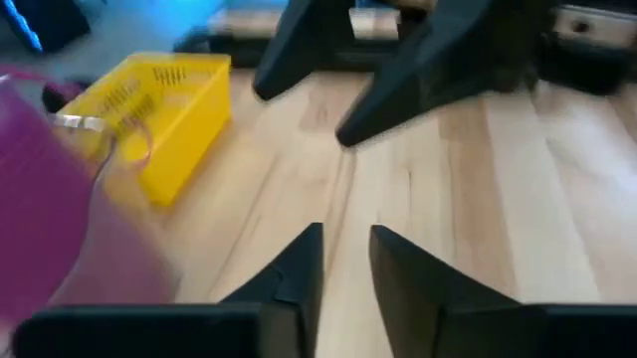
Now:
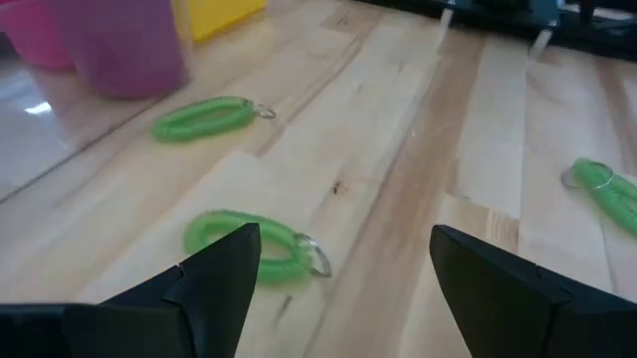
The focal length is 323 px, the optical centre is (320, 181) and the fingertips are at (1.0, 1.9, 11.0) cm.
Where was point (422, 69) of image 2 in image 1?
[435, 169]
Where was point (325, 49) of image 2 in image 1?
[318, 167]
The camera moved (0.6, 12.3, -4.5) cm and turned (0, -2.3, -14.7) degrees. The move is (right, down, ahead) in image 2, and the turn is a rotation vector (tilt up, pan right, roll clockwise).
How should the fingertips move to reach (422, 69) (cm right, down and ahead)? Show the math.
Same point in image 1: (435, 169)
Lens distortion: small
Without the rotation = (435, 169) rotated by (0, 2.3, 14.7) degrees = (449, 201)
Shift in y = 201 − 69 = 132 px
Pixels from centre = 201 − 181 = 20 px
Depth = (focal length × move down − pixels from centre × move ahead) ÷ shift = (323 × 12.3 − 20 × (-4.5)) ÷ 132 = (3972.9 − (-90)) ÷ 132 = 4062.9 ÷ 132 = 30.8 cm
Right of the camera = (x − centre x) × depth ÷ focal length = (422 − 320) × 30.8 ÷ 323 = 9.7 cm
Down from the camera = (y − centre y) × depth ÷ focal length = (69 − 181) × 30.8 ÷ 323 = -10.7 cm
Offset = (right, down, depth) − fingertips = (9.7, -10.7, 30.8) − (1.0, 1.9, 11.0) = (8.7, -12.6, 19.8) cm
Would closing now pinch that exact spot? no
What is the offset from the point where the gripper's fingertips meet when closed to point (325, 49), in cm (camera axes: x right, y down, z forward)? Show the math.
Same point in image 1: (318, 167)
Lens distortion: small
Without the rotation = (318, 167) rotated by (0, 2.3, 14.7) degrees = (334, 169)
Shift in y = 169 − 49 = 120 px
Pixels from centre = 169 − 181 = -12 px
Depth = (focal length × move down − pixels from centre × move ahead) ÷ shift = (323 × 12.3 − (-12) × (-4.5)) ÷ 120 = (3972.9 − 54) ÷ 120 = 3918.9 ÷ 120 = 32.7 cm
Right of the camera ≈ 0.6 cm
Down from the camera ≈ -13.5 cm
Offset = (right, down, depth) − fingertips = (0.6, -13.5, 32.7) − (1.0, 1.9, 11.0) = (-0.4, -15.4, 21.7) cm
Would closing now pinch that exact spot? no
